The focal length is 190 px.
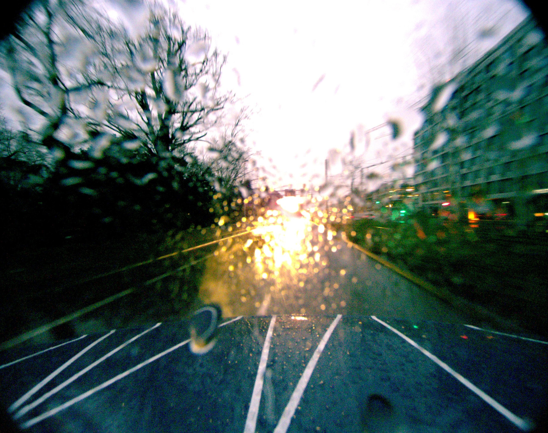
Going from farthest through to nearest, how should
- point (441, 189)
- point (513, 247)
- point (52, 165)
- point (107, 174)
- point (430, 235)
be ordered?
1. point (441, 189)
2. point (107, 174)
3. point (430, 235)
4. point (513, 247)
5. point (52, 165)

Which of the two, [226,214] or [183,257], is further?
[226,214]

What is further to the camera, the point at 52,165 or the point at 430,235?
the point at 430,235

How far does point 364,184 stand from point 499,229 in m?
11.7

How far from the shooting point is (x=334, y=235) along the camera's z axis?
14.3 meters

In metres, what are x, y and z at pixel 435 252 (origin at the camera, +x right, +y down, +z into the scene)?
(5.93, 1.24, 7.12)

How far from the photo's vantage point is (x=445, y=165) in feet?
168

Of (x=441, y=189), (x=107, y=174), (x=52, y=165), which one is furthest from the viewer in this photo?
(x=441, y=189)

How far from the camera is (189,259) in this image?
37.2ft

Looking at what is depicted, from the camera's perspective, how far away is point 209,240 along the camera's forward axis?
13684 millimetres

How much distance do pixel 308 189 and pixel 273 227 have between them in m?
28.9

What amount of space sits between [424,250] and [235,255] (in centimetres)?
777

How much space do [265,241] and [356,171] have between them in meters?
9.19

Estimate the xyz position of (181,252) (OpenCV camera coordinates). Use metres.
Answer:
(-4.71, 1.68, 9.70)

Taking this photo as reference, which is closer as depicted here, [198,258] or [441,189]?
[198,258]

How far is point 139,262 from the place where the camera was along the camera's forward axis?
7.48 meters

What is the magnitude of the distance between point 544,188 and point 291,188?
38.4 m

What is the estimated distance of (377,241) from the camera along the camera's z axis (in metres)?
10.1

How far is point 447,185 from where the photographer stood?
165 feet

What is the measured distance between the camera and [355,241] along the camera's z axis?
10128mm

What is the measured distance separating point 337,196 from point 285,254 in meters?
19.1

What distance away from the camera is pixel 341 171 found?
15777mm

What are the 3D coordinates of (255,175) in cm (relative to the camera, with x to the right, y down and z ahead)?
(-413, -913, 4093)
